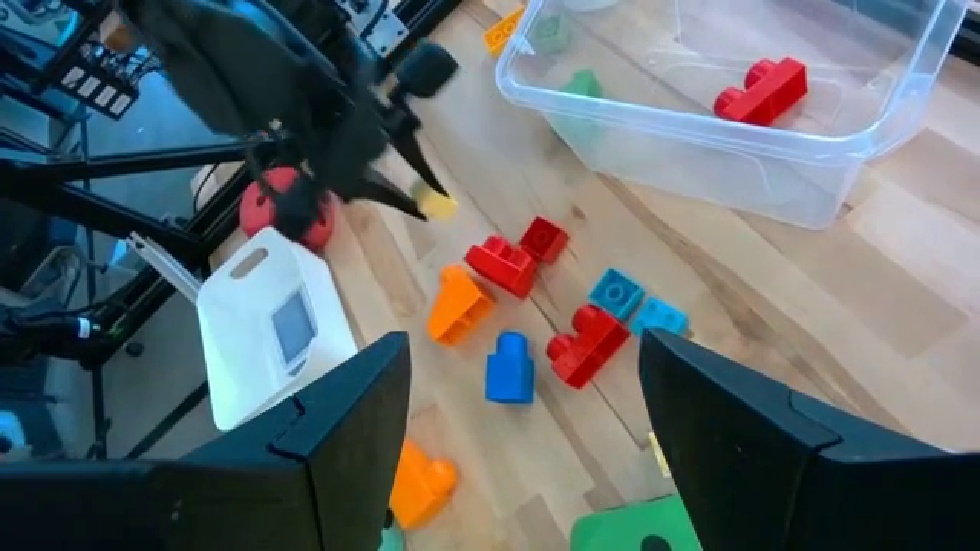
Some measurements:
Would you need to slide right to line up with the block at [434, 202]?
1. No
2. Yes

1. No

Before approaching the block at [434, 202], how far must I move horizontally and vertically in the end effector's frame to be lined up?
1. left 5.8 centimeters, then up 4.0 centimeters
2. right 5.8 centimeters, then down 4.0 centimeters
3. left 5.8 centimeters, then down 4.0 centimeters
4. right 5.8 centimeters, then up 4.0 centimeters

3. left 5.8 centimeters, then down 4.0 centimeters

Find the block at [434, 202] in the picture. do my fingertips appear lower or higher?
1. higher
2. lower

2. lower

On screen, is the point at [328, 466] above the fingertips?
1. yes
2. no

2. no

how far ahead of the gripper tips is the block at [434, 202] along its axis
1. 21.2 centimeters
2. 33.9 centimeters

2. 33.9 centimeters

